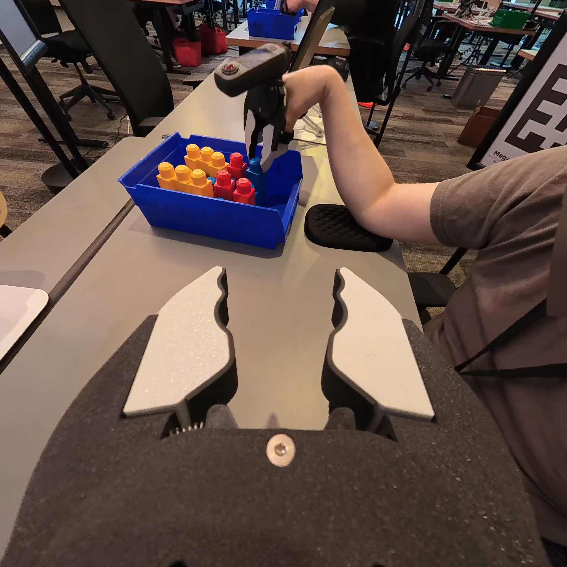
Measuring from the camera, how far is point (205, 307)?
0.311ft

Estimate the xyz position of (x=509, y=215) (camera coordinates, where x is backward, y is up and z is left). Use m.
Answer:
(-0.305, 0.087, -0.289)

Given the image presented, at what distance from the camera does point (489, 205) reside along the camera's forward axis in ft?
1.062

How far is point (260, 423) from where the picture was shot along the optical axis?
289 millimetres

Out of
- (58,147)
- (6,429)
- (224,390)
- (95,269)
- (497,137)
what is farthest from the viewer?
(58,147)

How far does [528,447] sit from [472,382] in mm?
85

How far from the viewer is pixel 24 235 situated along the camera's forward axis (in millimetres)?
448

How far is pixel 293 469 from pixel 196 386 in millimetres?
33

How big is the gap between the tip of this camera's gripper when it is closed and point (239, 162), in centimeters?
42.8

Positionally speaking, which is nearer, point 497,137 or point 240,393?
point 240,393

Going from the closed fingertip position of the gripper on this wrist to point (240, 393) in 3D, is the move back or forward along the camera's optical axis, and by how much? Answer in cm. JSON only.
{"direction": "forward", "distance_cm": 16.4}

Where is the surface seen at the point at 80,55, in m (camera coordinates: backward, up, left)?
(-2.098, 2.012, 1.791)

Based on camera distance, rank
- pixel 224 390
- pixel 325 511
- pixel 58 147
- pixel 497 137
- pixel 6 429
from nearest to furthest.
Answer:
pixel 325 511, pixel 224 390, pixel 6 429, pixel 497 137, pixel 58 147

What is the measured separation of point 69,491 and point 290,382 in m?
0.294

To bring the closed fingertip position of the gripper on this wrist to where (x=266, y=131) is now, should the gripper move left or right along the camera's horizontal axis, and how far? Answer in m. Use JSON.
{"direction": "left", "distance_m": 0.029}

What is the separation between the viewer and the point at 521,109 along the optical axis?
56.1 centimetres

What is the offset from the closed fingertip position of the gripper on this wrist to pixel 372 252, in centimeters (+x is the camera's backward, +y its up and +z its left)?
(-33.8, 5.6, -18.2)

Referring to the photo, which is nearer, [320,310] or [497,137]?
[320,310]

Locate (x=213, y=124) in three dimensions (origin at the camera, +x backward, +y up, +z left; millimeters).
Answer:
(-861, 574, 254)

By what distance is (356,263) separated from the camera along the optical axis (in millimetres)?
461

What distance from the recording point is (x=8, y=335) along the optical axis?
0.329 meters

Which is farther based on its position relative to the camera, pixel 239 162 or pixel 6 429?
pixel 239 162

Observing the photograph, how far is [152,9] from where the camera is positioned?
9.698 feet

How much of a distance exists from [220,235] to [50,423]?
13.83 inches

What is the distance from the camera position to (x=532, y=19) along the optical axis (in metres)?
3.155

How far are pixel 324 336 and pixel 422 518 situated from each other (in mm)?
328

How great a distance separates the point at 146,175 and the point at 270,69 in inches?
11.35
